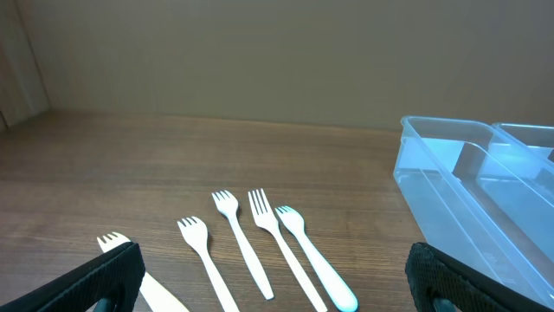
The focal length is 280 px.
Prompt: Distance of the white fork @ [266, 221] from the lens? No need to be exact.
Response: approx. 14 in

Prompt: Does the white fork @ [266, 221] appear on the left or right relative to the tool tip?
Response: left

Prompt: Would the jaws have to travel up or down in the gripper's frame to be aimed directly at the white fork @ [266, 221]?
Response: down

